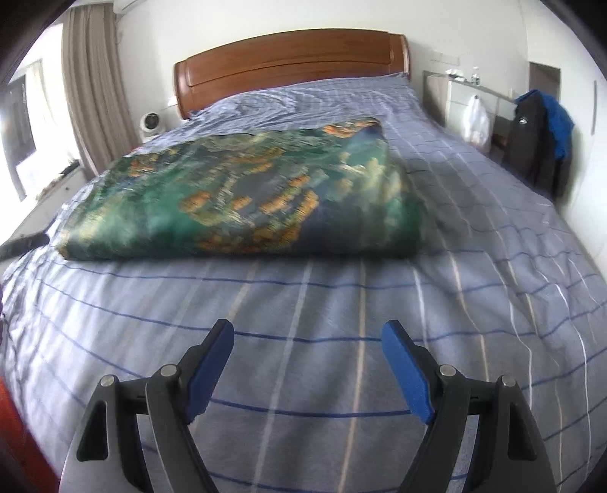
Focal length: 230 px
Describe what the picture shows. A gripper is held over a bed with a checked sheet, on which a shiny green patterned fabric lies in front of a wooden headboard.
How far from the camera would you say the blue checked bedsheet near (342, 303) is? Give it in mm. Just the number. 176
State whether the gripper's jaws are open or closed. Open
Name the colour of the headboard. The headboard is reddish brown.
